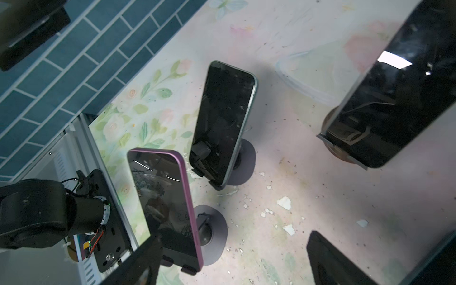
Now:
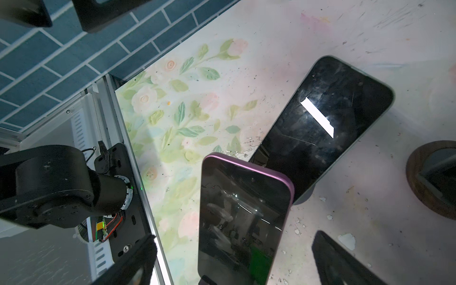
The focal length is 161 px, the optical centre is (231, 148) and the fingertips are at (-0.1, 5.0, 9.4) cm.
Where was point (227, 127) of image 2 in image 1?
[182, 134]
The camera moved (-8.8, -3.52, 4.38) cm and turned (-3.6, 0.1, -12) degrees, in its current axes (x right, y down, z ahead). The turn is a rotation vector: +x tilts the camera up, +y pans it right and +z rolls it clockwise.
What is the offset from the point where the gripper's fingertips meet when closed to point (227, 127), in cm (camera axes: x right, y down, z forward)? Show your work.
Match in image 1: (182, 134)
Lens distortion: small
Without the rotation = (182, 134) rotated by (3.6, -0.1, 12) degrees = (186, 114)
Shift in x = 186 − 227 = -41 px
Pixels from centre = 186 − 231 = -45 px
Depth = (focal length × move right − pixels from centre × move ahead) / shift = (161 × (-8.8) − (-45) × 4.38) / (-41) = (-1416.8 − (-197.1)) / (-41) = -1219.7 / (-41) = 29.7 cm
Right of the camera ≈ -0.7 cm
Down from the camera ≈ -3.6 cm
Offset = (right, down, depth) − fingertips = (-0.7, -3.6, 29.7) − (-0.1, 5.0, 9.4) = (-0.6, -8.6, 20.3) cm
Is that point where the fingertips would close? no
